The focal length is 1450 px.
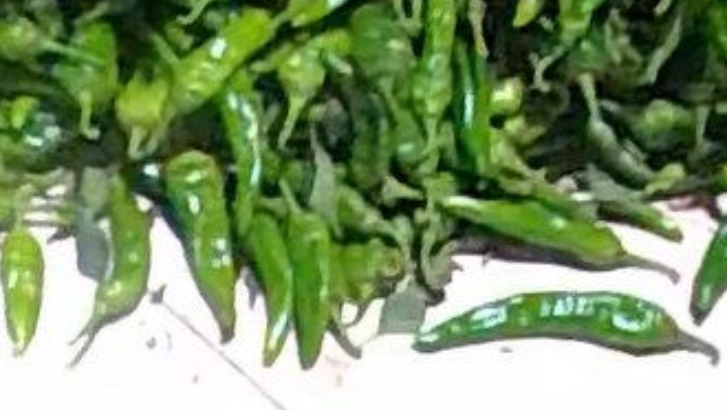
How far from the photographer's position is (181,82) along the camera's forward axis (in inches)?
35.41

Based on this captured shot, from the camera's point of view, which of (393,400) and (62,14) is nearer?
(393,400)

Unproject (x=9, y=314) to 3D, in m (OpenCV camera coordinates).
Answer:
(-0.214, 0.066, 0.876)

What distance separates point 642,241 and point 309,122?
8.76 inches

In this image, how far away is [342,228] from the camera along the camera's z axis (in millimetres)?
910

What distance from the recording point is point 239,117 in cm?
89.0

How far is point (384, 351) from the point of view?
0.874 m

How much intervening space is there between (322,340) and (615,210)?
22.0 centimetres

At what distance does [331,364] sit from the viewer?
0.860m

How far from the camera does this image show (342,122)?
0.893m

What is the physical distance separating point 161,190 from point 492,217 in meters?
0.212

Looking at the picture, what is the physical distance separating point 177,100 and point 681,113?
31.6 centimetres

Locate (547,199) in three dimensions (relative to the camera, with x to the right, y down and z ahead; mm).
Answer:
(116, -4, 933)

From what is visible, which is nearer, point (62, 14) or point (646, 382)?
point (646, 382)

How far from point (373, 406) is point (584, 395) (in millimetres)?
121

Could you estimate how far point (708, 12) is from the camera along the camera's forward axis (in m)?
0.878

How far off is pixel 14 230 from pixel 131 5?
0.554 ft

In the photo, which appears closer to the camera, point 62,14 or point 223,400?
point 223,400

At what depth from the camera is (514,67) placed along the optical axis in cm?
91.8

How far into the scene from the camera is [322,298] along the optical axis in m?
0.877

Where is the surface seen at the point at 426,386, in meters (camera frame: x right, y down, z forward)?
(0.036, 0.105, 0.858)
